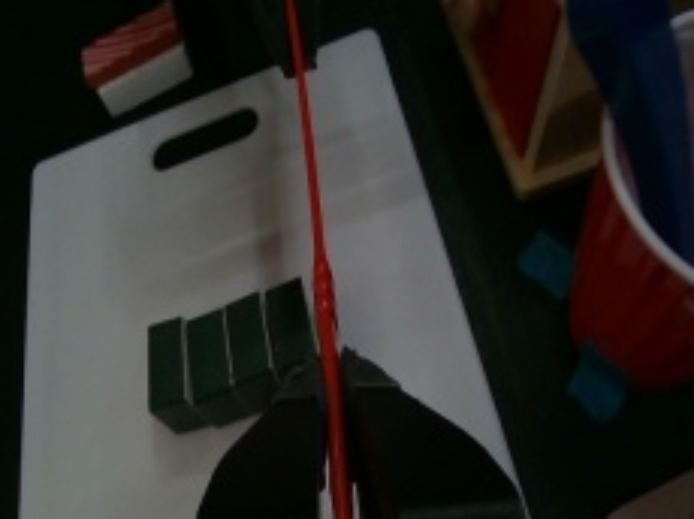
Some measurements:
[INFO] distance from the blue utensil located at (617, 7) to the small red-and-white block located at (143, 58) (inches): 11.1
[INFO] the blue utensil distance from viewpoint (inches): 5.4
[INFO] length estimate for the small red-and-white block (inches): 2.7
